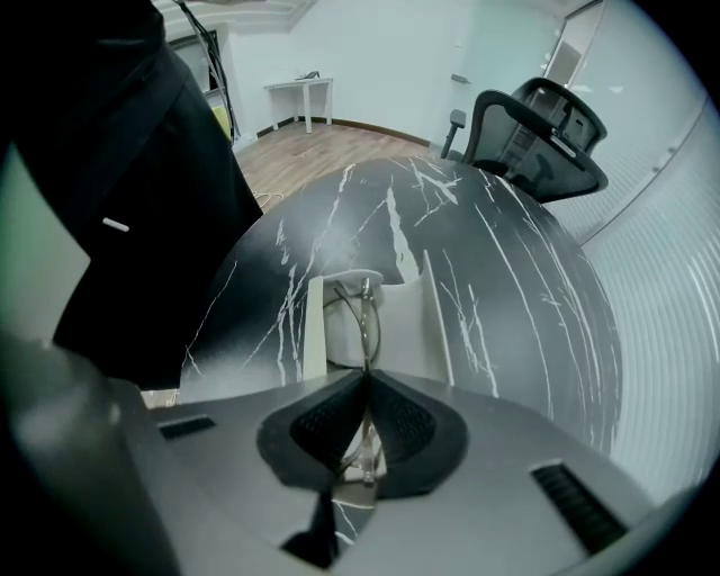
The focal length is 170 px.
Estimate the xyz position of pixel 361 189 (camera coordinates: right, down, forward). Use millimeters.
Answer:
(-2, -130, 212)

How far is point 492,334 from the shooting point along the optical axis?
141 mm

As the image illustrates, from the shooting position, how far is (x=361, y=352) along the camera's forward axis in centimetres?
12.9

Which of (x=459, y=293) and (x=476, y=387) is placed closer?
(x=476, y=387)

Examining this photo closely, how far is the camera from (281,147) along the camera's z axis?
143.1 centimetres

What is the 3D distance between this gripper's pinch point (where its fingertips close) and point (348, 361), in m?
0.029

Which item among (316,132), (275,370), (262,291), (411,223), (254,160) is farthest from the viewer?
(316,132)

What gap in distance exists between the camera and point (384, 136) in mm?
1655

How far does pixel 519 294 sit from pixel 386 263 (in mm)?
169

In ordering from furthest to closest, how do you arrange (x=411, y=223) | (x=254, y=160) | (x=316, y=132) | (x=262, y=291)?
(x=316, y=132), (x=254, y=160), (x=411, y=223), (x=262, y=291)

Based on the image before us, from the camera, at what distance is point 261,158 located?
1341 mm

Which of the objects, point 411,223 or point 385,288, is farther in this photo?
point 411,223

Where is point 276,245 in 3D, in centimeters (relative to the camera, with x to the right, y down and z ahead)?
(-9.2, -4.1, 16.5)

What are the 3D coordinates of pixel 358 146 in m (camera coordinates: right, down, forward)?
(-0.049, -1.442, 1.480)

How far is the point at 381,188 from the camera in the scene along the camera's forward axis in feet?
0.711

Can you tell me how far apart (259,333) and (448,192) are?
1.007 ft

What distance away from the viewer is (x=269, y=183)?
1.156 meters

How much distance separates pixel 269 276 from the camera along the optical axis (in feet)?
0.496

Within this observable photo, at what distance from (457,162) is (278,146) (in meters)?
2.050

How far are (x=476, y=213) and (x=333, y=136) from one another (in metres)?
2.161

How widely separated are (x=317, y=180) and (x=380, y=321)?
21.0cm

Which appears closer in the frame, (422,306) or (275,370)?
(275,370)

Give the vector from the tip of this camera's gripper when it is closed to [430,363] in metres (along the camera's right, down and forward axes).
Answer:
(0.063, 0.013, 0.022)

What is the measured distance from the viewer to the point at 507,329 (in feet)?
0.471

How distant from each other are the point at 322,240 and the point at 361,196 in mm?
87

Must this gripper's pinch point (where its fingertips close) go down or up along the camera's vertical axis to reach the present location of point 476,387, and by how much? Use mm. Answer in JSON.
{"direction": "down", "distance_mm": 38}

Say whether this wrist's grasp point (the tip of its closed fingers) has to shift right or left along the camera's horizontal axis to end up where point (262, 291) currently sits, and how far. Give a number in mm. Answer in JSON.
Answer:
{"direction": "left", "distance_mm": 86}
